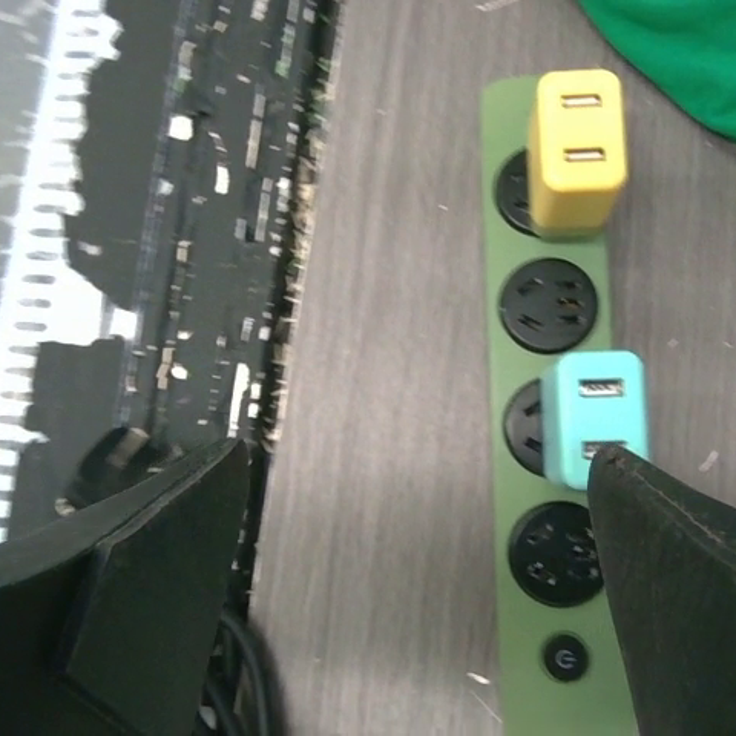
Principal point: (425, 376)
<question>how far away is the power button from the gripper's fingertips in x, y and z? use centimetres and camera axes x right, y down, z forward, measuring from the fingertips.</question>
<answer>(5.0, 7.7, 7.8)</answer>
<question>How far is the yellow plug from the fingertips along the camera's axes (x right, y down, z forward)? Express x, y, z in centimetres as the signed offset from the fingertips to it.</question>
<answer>(4.9, -9.5, 5.5)</answer>
